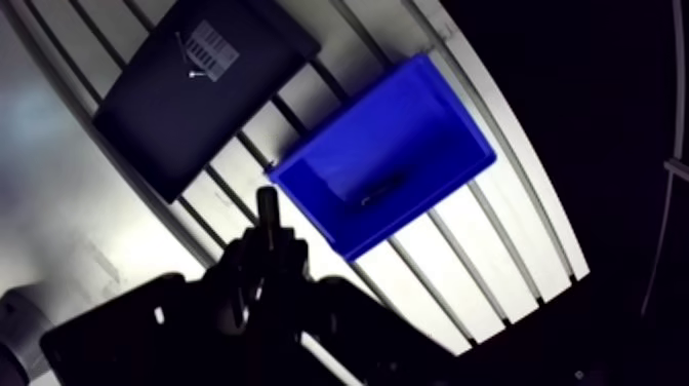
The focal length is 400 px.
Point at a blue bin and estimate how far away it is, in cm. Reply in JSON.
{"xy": [400, 149], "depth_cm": 36.6}
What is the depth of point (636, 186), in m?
1.302
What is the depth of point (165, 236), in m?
0.402
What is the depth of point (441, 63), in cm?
33.4
